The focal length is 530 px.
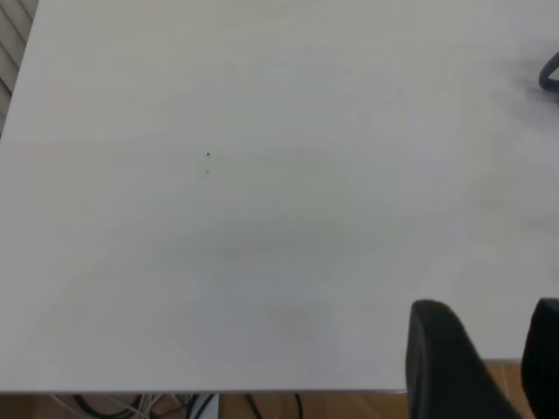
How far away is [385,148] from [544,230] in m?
0.17

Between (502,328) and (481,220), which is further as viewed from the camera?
(481,220)

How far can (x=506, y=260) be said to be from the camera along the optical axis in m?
0.49

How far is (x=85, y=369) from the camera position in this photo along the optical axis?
45.1cm

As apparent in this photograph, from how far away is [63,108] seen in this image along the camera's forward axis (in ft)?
1.88

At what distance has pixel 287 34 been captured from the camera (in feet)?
2.03

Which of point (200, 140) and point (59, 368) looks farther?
point (200, 140)

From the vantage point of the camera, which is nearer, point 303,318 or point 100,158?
point 303,318

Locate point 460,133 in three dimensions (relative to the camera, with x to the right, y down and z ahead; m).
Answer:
(0.181, -0.085, 0.556)

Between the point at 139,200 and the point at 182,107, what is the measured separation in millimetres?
117

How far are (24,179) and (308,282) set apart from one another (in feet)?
0.98

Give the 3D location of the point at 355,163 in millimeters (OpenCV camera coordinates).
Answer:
(70, -53, 540)

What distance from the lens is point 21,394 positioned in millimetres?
442

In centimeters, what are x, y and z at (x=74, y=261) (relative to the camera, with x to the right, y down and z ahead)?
(-19.3, 4.2, 49.4)

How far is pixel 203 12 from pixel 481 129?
0.34m

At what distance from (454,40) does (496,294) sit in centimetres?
30.2

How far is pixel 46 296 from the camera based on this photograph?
479 millimetres

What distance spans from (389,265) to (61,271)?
0.30 meters

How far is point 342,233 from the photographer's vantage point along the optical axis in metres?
0.51

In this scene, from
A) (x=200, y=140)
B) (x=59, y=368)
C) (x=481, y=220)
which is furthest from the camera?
(x=200, y=140)

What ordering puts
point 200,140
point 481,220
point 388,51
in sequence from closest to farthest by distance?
point 481,220 → point 200,140 → point 388,51

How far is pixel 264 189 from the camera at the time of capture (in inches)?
20.76

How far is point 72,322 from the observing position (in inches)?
18.43
